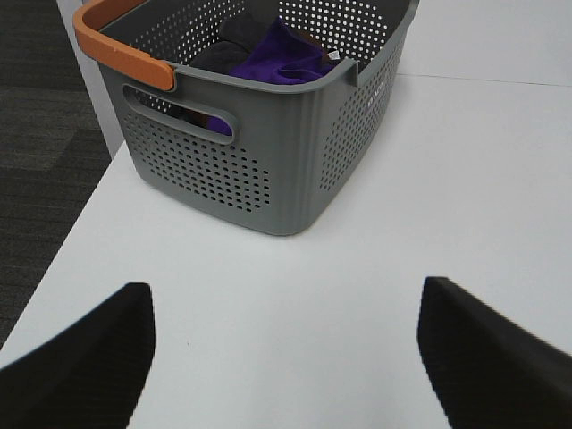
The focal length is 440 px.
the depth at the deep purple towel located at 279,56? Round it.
56 cm
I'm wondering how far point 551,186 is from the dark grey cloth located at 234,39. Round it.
44 cm
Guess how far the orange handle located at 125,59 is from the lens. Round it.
36 cm
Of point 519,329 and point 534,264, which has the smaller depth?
point 519,329
